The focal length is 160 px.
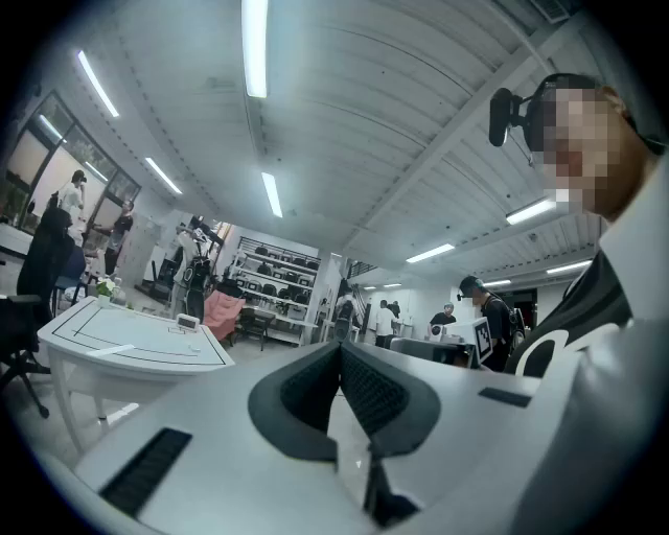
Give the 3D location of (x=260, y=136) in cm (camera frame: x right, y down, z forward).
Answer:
(-95.8, -164.9, 153.7)

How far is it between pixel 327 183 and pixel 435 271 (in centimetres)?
429.6

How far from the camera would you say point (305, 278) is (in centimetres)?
401.5

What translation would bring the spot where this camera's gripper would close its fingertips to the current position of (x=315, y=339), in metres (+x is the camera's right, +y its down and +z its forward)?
(-0.603, 1.904, 3.953)

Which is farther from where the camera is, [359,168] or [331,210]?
[331,210]

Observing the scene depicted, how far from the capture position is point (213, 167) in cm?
219.2

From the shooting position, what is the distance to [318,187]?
245.6cm

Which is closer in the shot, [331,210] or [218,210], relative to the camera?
[331,210]

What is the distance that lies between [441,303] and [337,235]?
3721 mm

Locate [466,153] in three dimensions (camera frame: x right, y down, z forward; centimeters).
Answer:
(142.5, -126.0, 121.6)

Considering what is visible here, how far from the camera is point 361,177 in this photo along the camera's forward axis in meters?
2.057

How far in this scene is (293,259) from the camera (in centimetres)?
403.9

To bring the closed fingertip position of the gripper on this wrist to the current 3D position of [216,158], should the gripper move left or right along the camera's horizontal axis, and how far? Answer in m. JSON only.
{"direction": "left", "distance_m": 2.038}

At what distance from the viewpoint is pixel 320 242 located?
4.547 metres

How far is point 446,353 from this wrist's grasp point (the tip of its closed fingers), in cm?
15.2

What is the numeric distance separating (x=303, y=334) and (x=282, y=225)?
113.72 inches

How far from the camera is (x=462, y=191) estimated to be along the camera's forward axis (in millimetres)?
1730

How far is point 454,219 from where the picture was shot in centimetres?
231.8

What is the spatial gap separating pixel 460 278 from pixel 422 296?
135.2cm

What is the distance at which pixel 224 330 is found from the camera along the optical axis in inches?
79.70

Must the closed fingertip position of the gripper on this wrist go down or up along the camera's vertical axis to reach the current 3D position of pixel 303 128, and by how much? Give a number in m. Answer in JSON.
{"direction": "up", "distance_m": 1.661}

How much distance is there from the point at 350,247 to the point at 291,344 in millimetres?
2938

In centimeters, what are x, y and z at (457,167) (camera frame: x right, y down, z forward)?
(144.0, -119.7, 143.9)

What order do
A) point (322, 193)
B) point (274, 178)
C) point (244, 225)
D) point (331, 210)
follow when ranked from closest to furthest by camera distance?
point (274, 178)
point (322, 193)
point (331, 210)
point (244, 225)

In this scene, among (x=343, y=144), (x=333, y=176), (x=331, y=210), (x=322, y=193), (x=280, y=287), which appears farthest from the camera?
(x=280, y=287)

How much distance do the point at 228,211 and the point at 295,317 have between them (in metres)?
3.482

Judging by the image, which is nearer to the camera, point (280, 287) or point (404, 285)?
point (280, 287)
